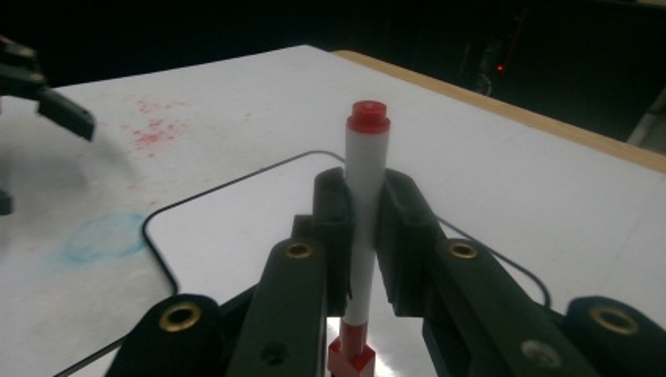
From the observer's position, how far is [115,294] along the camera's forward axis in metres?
0.179

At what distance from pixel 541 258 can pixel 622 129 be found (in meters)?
1.527

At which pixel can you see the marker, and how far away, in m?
(366, 148), 0.085 m

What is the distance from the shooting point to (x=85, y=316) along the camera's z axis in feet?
0.552

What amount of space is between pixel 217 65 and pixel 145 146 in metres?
0.237

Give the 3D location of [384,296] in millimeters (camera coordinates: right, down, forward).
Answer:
(27, 57, 182)

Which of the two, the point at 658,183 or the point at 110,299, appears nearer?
the point at 110,299

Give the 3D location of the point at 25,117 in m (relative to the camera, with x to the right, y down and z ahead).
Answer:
(-0.301, -0.070, 0.333)

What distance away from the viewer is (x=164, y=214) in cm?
22.6

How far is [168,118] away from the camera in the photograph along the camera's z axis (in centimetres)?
34.7

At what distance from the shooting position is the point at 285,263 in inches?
2.63

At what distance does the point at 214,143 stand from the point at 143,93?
15.6cm

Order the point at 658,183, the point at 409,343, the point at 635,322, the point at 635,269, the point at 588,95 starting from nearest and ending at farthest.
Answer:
1. the point at 635,322
2. the point at 409,343
3. the point at 635,269
4. the point at 658,183
5. the point at 588,95

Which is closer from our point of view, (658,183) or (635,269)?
(635,269)

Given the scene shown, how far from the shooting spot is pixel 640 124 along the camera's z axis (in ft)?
4.112

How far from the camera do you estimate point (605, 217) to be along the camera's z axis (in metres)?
0.251

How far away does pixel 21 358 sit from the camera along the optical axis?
15.1 centimetres

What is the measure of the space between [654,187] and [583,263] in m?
0.144
